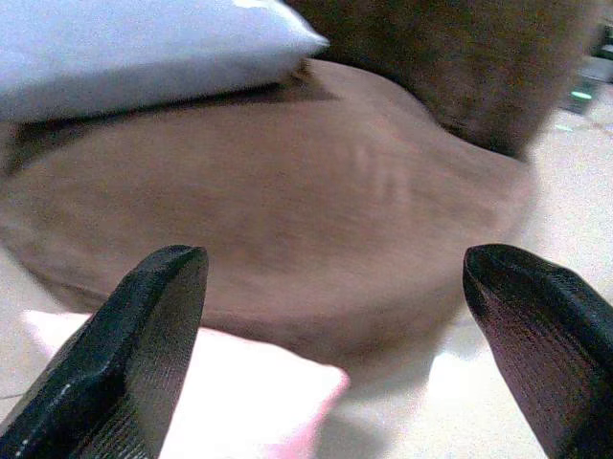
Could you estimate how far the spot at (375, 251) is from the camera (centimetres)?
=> About 37.8 cm.
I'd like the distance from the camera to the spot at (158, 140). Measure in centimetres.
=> Depth: 45.2 cm.
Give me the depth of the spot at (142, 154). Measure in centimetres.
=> The camera is 43.9 cm from the spot at (142, 154).
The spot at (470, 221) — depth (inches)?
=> Close to 16.5 in.
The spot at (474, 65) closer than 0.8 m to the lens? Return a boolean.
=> True
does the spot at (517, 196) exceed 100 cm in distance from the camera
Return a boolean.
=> False
